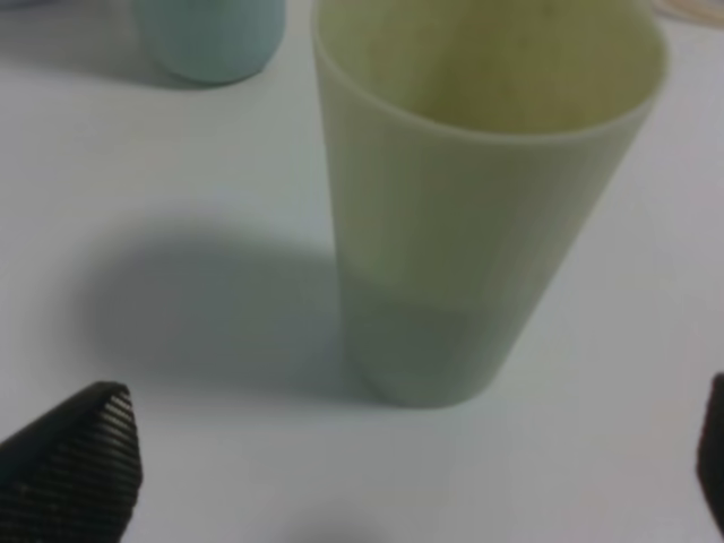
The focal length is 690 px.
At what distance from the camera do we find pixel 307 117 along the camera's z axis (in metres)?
0.25

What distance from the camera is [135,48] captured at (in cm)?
27.3
